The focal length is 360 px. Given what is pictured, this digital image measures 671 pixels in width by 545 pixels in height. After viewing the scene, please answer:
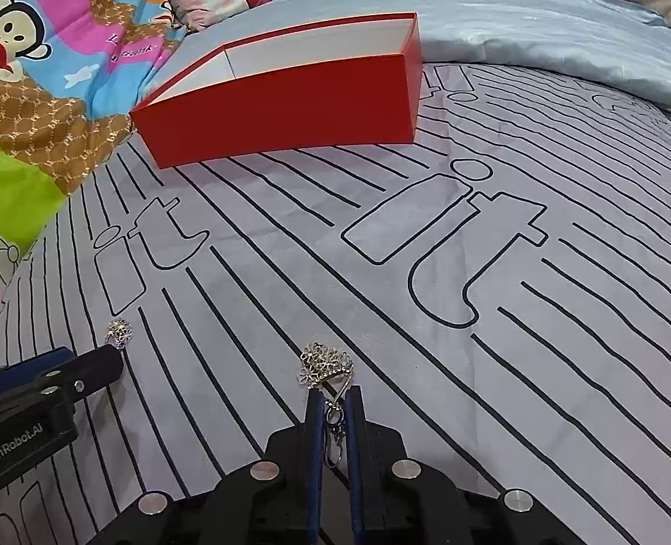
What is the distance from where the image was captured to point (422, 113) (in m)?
0.264

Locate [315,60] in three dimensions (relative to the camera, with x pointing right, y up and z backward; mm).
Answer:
(-23, 244, -364)

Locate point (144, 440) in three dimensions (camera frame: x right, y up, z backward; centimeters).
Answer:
(-8.7, -7.4, -13.5)

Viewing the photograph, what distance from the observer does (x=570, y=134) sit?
8.59 inches

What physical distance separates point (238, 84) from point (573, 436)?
0.893 feet

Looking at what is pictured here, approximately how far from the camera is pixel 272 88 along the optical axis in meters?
0.221

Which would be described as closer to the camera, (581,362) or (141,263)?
(581,362)

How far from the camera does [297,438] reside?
3.55 inches

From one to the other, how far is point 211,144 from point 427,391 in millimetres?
248

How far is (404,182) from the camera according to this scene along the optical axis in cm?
20.6

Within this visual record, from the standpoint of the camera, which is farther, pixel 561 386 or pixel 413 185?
pixel 413 185

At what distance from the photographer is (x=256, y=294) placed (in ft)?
0.578

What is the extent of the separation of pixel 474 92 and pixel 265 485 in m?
0.330

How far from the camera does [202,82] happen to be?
0.343 metres

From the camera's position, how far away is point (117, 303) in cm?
19.6

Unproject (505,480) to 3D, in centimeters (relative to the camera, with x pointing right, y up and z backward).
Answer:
(5.9, -7.0, -9.9)

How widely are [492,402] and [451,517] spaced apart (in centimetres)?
7.2

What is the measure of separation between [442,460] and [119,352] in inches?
6.38

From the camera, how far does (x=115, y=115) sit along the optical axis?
0.420 meters

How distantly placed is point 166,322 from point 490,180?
199 millimetres

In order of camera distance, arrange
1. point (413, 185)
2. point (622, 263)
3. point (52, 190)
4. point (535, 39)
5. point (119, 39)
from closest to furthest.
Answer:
point (622, 263)
point (413, 185)
point (535, 39)
point (52, 190)
point (119, 39)

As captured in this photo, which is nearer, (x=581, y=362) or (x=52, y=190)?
(x=581, y=362)

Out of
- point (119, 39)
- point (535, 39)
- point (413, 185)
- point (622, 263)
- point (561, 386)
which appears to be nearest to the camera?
point (561, 386)
